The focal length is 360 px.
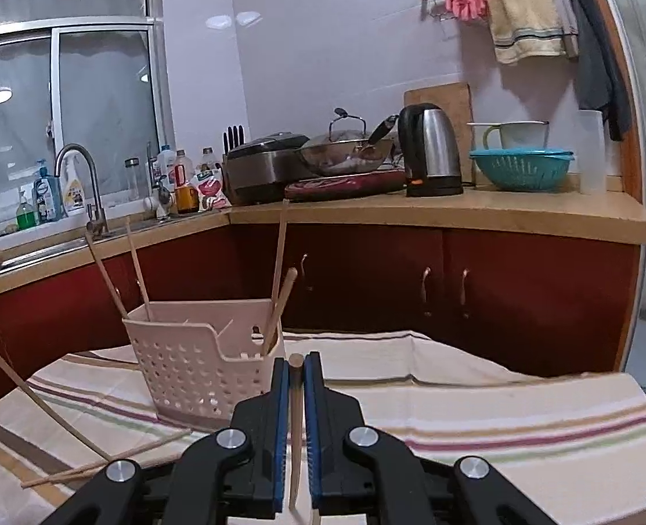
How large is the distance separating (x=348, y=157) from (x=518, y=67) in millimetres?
645

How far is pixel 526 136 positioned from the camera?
2.597ft

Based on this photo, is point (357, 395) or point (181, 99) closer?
point (357, 395)

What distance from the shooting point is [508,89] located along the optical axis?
3.056ft

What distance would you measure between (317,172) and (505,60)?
71.6 cm

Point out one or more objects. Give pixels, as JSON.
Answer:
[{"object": "chopstick", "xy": [295, 439]}]

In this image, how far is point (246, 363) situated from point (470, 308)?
477 millimetres

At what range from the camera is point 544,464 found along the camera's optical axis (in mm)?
255

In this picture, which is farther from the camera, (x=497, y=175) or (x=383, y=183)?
(x=383, y=183)

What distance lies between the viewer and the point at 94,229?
1.139 metres

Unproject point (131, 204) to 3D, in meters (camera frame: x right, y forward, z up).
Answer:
(-0.826, 1.375, 0.261)

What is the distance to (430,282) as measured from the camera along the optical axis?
69.2 cm

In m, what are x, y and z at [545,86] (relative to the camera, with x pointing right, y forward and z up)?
(0.696, 0.842, 0.545)

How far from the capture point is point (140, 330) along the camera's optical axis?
0.356 meters

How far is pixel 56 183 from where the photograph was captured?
112.9 centimetres

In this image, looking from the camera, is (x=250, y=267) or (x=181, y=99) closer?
(x=250, y=267)

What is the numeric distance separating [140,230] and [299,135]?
673mm

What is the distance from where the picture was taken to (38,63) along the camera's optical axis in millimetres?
1048
